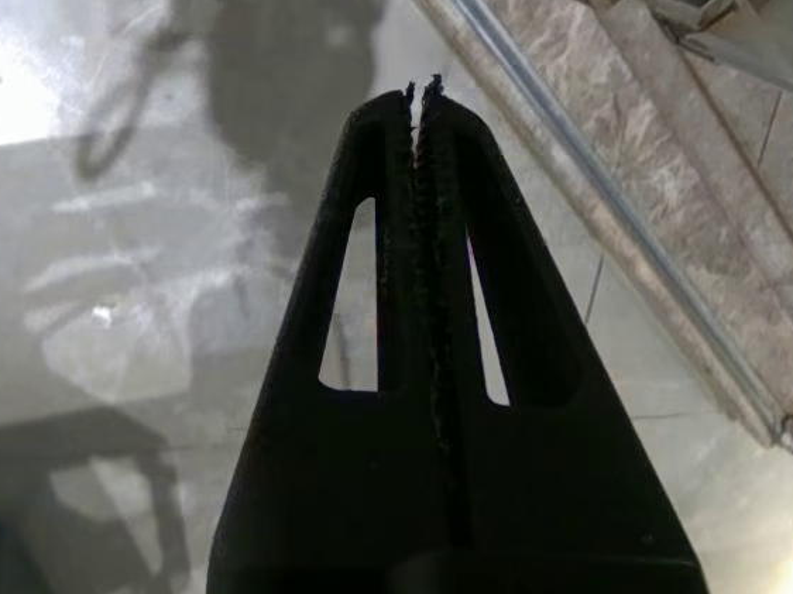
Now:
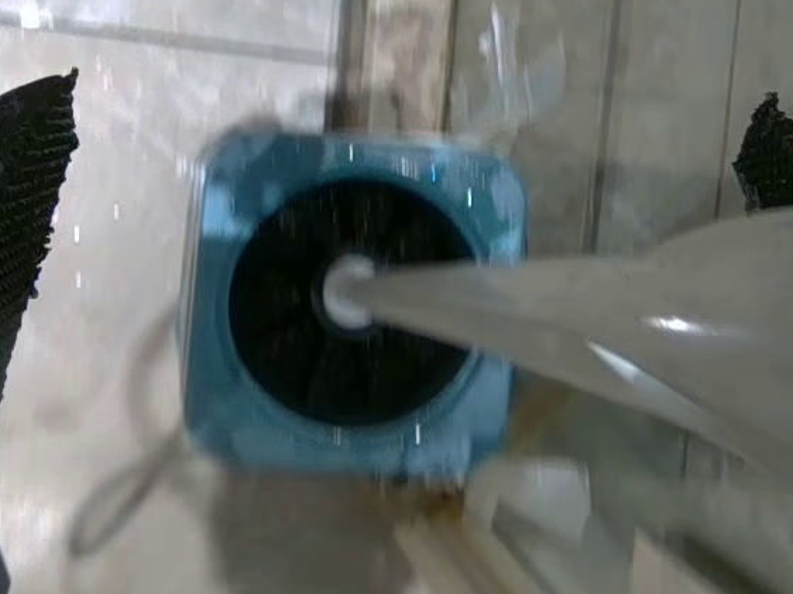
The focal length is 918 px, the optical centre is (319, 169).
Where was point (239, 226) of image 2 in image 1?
out of view
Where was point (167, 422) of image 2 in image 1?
out of view
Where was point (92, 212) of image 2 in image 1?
out of view
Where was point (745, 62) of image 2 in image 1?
out of view
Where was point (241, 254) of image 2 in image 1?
out of view
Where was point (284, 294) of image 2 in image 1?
out of view
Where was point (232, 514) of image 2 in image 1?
out of view
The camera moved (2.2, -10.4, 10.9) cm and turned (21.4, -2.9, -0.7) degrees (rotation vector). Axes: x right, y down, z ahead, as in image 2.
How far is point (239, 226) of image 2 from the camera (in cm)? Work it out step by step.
Match in image 1: out of view, so can't triangulate
Estimated depth ≈ 27.1 cm
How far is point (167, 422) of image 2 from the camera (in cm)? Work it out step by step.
Match in image 1: out of view, so can't triangulate
Estimated depth ≈ 44.1 cm
